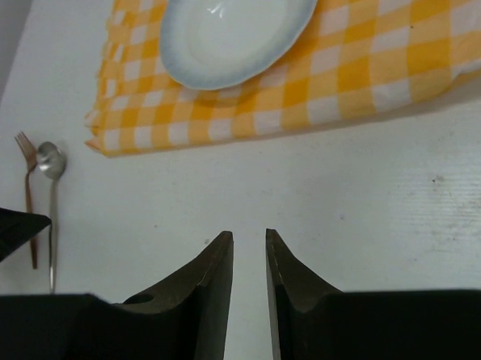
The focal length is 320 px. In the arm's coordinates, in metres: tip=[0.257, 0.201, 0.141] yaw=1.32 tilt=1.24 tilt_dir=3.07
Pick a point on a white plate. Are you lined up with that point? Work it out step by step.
White plate: pixel (218, 43)
Spot straight below the gripper: (325, 262)
Error right in the picture: about -0.086 m
Error up in the picture: about 0.227 m
Picture right, in the arm's axes = (cos(yaw), sin(yaw)) = (cos(1.32), sin(1.32)) = (0.248, 0.969)
Picture up, in the arm's axes = (-sin(yaw), cos(yaw)) = (-0.969, 0.248)
Move = error right * picture right + error up * picture up = -0.086 * (0.248, 0.969) + 0.227 * (-0.969, 0.248) = (-0.241, -0.027) m
Target = tip + move = (0.257, 0.201) + (-0.241, -0.027) = (0.016, 0.174) m
Length of the move = sqrt((-0.241)^2 + (-0.027)^2) = 0.243 m
Lined up (within 0.02 m)? 0.243 >= 0.02, so no
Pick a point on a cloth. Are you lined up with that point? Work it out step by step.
Cloth: pixel (367, 56)
Spot straight below the gripper: (325, 262)
Error right in the picture: about 0.056 m
Error up in the picture: about 0.145 m
Picture right, in the arm's axes = (cos(yaw), sin(yaw)) = (cos(1.32), sin(1.32)) = (0.248, 0.969)
Picture up, in the arm's axes = (-sin(yaw), cos(yaw)) = (-0.969, 0.248)
Move = error right * picture right + error up * picture up = 0.056 * (0.248, 0.969) + 0.145 * (-0.969, 0.248) = (-0.127, 0.090) m
Target = tip + move = (0.257, 0.201) + (-0.127, 0.090) = (0.130, 0.291) m
Length of the move = sqrt((-0.127)^2 + 0.090^2) = 0.156 m
Lined up (within 0.02 m)? 0.156 >= 0.02, so no
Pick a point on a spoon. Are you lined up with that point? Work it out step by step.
Spoon: pixel (51, 159)
Spot straight below the gripper: (325, 262)
Error right in the picture: about -0.358 m
Error up in the picture: about 0.158 m
Picture right, in the arm's axes = (cos(yaw), sin(yaw)) = (cos(1.32), sin(1.32)) = (0.248, 0.969)
Picture up, in the arm's axes = (-sin(yaw), cos(yaw)) = (-0.969, 0.248)
Move = error right * picture right + error up * picture up = -0.358 * (0.248, 0.969) + 0.158 * (-0.969, 0.248) = (-0.242, -0.308) m
Target = tip + move = (0.257, 0.201) + (-0.242, -0.308) = (0.015, -0.107) m
Length of the move = sqrt((-0.242)^2 + (-0.308)^2) = 0.392 m
Lined up (within 0.02 m)? 0.392 >= 0.02, so no
